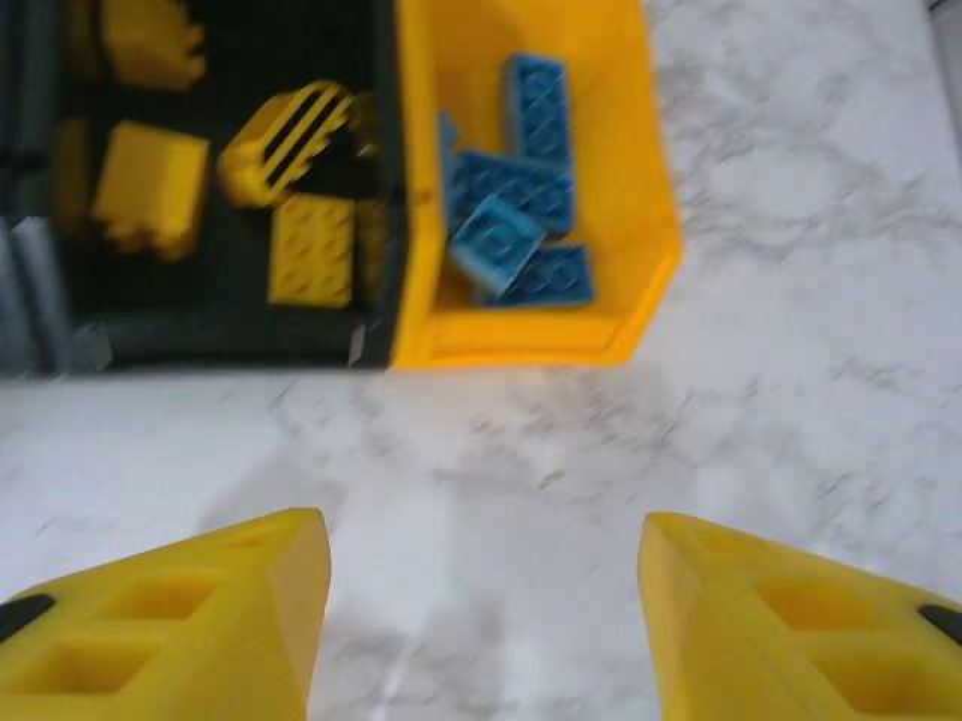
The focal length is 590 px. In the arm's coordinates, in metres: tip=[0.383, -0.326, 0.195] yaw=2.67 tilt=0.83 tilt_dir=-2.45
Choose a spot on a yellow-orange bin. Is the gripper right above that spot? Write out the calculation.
Yellow-orange bin: at (526, 343)
Where the gripper would land: (322, 508)
Gap right in the image ≈ 0.081 m
Gap up in the image ≈ 0.075 m
Image right, in the arm's axes = (cos(yaw), sin(yaw)) = (cos(2.67), sin(2.67)) = (-0.891, 0.454)
Image up, in the arm's axes = (-sin(yaw), cos(yaw)) = (-0.454, -0.891)
Move = gap right × image right + gap up × image up = 0.081 × (-0.891, 0.454) + 0.075 × (-0.454, -0.891) = (-0.106, -0.030) m
New position = tip + move = (0.383, -0.326) + (-0.106, -0.030) = (0.277, -0.356) m
Length of the move = √((-0.106)² + (-0.030)²) = 0.110 m
Lined up (within 0.02 m)? 0.110 ≥ 0.02, so no
